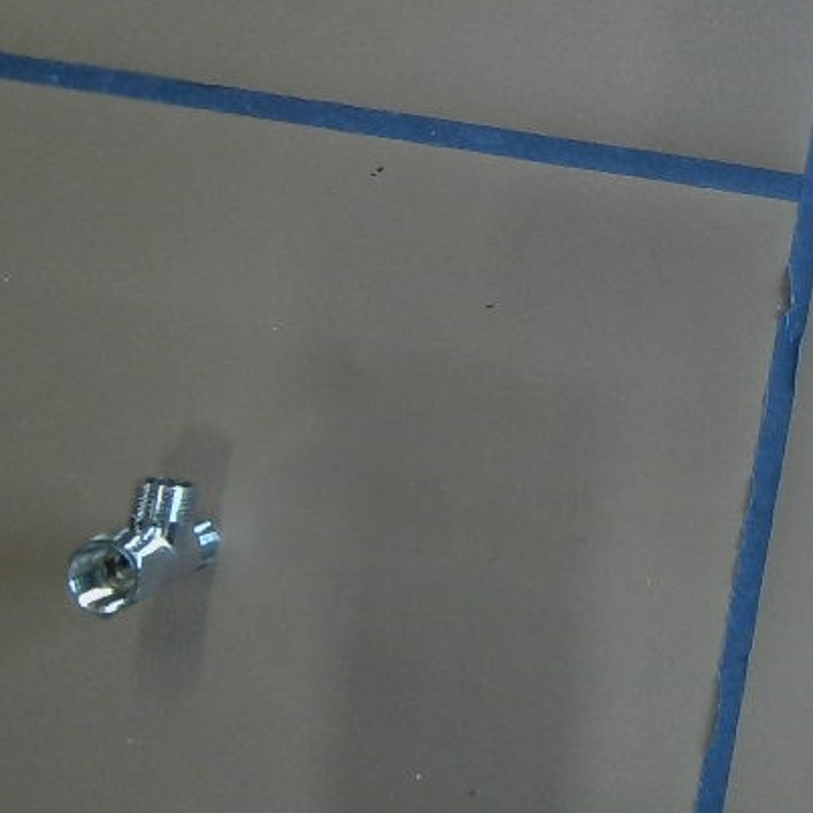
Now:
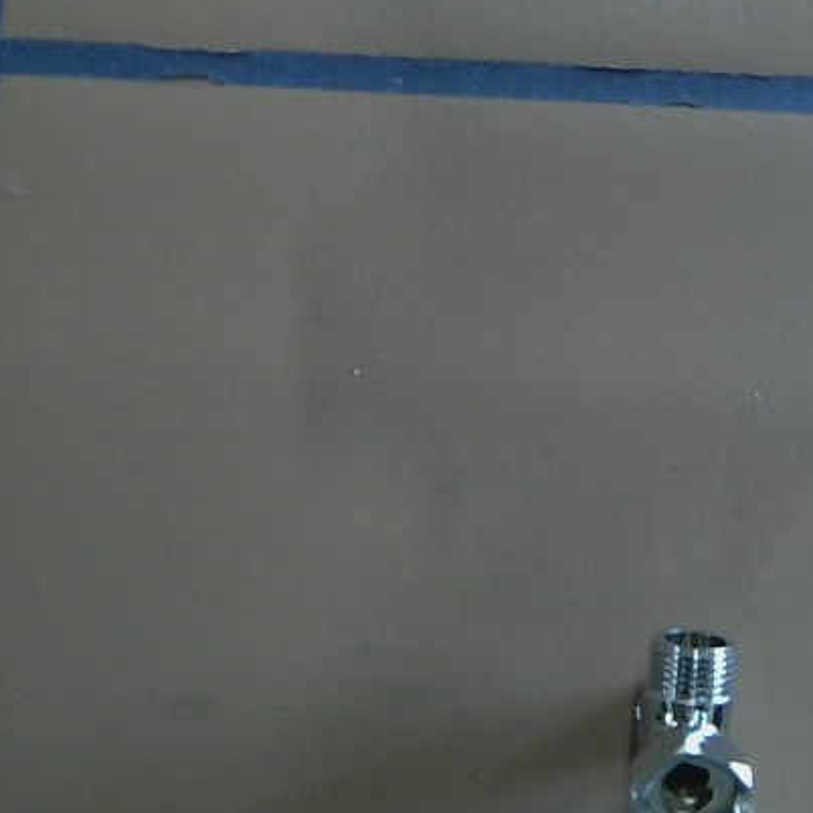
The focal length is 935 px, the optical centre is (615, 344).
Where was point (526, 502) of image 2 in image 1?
[110, 384]
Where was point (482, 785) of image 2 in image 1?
[60, 574]
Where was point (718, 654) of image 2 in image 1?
[179, 491]
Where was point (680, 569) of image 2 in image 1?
[208, 442]
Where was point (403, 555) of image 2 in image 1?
[24, 410]
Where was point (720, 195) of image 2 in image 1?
[265, 182]
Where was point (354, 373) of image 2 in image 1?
[5, 281]
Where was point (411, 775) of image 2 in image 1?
[15, 561]
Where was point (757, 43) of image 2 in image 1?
[303, 76]
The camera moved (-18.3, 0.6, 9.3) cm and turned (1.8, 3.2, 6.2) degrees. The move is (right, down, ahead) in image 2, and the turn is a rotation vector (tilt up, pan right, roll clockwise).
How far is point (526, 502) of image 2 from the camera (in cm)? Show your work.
Same point in image 1: (110, 384)
Lens distortion: small
With the camera's turn undone = (110, 384) rotated by (-1.8, -3.2, -6.2) degrees = (48, 474)
Shift in x = 48 - 526 = -478 px
Pixels from centre = 48 - 615 = -567 px
Depth = (focal length * move right - pixels from centre * move ahead) / shift = (935 * (-18.3) - (-567) * 9.3) / (-478) = (-17110.5 - (-5273.1)) / (-478) = -11837.4 / (-478) = 24.8 cm
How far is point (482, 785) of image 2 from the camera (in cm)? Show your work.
Same point in image 1: (60, 574)
Lens distortion: small
With the camera's turn undone = (60, 574) rotated by (-1.8, -3.2, -6.2) degrees = (13, 678)
Shift in x = 13 - 482 = -469 px
Pixels from centre = 13 - 615 = -602 px
Depth = (focal length * move right - pixels from centre * move ahead) / shift = (935 * (-18.3) - (-602) * 9.3) / (-469) = (-17110.5 - (-5598.6)) / (-469) = -11511.9 / (-469) = 24.5 cm
